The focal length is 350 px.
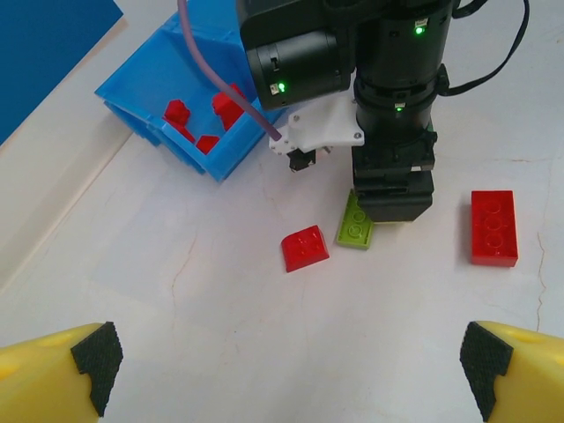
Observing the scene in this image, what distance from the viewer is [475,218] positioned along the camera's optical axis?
297mm

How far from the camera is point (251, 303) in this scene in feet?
1.19

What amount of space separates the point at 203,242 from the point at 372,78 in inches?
11.35

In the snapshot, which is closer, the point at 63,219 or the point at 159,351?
the point at 159,351

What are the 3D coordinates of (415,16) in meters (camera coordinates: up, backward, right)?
(0.101, -0.178, 0.069)

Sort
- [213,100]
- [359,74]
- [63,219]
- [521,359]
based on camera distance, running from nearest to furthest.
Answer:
[521,359] < [359,74] < [213,100] < [63,219]

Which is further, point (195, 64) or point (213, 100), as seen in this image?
point (195, 64)

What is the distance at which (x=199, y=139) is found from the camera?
0.49m

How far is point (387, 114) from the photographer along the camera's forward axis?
23.3cm

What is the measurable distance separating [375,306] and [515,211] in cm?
15.0

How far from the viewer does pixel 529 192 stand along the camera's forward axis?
1.016 feet

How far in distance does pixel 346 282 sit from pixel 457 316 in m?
0.10

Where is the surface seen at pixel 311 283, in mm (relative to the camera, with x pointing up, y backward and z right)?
(-72, -347, 29)

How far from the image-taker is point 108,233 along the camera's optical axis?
0.51 m

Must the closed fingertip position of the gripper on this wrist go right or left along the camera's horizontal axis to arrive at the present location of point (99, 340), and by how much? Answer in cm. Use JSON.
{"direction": "left", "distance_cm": 4.7}

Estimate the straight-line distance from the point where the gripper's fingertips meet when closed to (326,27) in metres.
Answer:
0.17

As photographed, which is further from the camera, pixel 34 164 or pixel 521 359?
pixel 34 164

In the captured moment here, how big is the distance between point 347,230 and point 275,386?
161 millimetres

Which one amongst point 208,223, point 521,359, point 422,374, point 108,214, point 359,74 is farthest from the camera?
point 108,214

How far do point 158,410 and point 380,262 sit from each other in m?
0.26

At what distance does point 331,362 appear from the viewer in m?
0.30

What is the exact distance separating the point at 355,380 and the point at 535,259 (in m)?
0.18

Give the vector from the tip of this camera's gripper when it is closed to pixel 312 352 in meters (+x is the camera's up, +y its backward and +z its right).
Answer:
(-0.094, -0.219, 0.026)

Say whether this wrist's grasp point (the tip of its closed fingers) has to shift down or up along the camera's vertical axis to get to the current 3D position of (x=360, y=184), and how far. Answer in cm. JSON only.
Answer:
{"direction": "up", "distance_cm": 5.6}

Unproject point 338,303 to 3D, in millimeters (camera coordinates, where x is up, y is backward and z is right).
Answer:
(-87, -326, 53)

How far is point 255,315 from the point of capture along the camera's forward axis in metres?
0.35

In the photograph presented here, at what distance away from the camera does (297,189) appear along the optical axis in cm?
41.4
